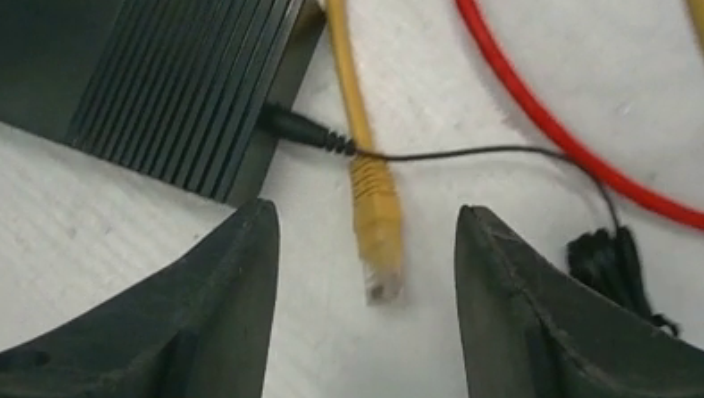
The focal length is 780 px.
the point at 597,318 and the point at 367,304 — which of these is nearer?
the point at 597,318

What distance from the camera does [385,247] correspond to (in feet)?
0.698

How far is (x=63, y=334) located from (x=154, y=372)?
0.79 inches

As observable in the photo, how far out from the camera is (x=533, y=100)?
215 millimetres

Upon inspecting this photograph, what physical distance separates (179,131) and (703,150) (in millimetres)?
150

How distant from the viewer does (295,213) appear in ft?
0.766

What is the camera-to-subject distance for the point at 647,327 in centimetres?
8.7

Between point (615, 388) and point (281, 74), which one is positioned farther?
point (281, 74)

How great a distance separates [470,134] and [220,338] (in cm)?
14.6

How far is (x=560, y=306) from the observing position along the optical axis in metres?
0.092

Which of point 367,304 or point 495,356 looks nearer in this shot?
point 495,356

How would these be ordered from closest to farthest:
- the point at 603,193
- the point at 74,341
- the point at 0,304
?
the point at 74,341
the point at 603,193
the point at 0,304

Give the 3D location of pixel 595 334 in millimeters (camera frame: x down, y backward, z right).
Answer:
(14, -84, 26)

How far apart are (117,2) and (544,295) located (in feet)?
0.548

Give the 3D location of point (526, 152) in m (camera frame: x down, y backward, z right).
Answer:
(-0.014, -0.228, 0.052)

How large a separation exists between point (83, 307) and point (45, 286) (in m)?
0.014

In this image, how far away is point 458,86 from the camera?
231 millimetres

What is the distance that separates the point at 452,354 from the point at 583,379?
0.530 feet

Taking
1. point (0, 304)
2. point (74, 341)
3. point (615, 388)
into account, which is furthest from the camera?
point (0, 304)

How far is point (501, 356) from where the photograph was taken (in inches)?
3.87

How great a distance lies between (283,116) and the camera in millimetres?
218

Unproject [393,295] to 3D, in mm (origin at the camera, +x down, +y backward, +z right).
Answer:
(27, -224, 12)

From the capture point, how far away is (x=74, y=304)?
238mm
